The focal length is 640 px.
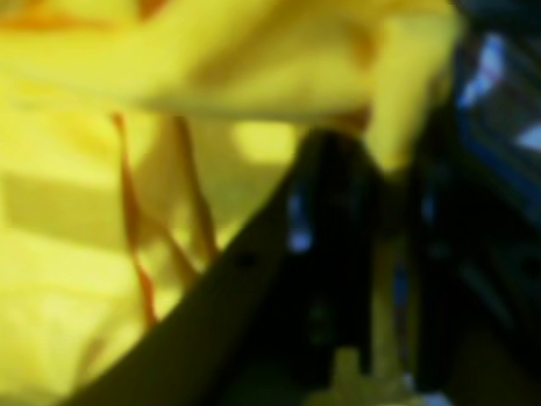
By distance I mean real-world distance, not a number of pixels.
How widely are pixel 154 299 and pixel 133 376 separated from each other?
52 mm

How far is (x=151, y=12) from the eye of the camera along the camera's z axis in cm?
9.9

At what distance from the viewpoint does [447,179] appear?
0.310 feet

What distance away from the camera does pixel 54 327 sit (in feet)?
0.41

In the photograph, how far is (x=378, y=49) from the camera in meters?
0.10

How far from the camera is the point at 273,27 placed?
0.317 feet

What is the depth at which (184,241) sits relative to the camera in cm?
11.8

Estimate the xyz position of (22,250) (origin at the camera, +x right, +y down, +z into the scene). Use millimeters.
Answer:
(-43, 9, 124)

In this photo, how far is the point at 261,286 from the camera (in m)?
0.08

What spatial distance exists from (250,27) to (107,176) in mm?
38

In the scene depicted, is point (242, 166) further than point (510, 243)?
Yes

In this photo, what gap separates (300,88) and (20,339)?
71 mm

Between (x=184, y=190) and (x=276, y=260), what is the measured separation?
36 millimetres

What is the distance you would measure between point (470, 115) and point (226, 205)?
1.81 inches

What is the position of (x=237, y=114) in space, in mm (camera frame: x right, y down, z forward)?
(-5, -14, 105)

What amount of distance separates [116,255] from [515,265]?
2.80 inches

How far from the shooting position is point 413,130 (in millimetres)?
100

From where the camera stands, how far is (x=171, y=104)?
10.5cm

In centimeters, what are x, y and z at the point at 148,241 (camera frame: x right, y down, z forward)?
(-2.1, 0.7, 11.8)
